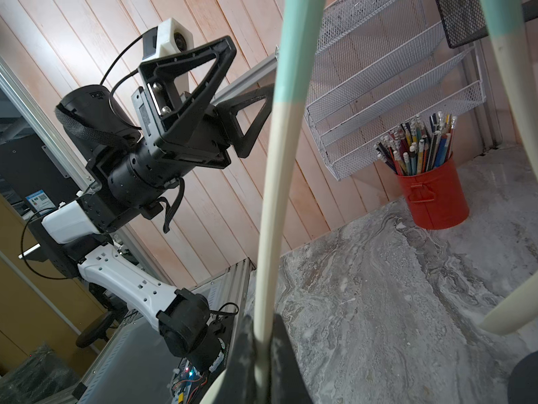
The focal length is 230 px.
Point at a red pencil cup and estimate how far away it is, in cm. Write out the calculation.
Position in the image: (433, 191)
Edge pixels: (426, 172), (446, 228)
Size in the image = sqrt((446 - 426)**2 + (228 - 172)**2) = 59 px
True size ~ 11.1 cm
Distance from the camera = focal length * true size / size in the image = 230 * 11.1 / 59 = 43.3 cm
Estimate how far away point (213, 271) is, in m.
0.76
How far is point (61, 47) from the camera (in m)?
0.57
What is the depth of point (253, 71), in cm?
54.2
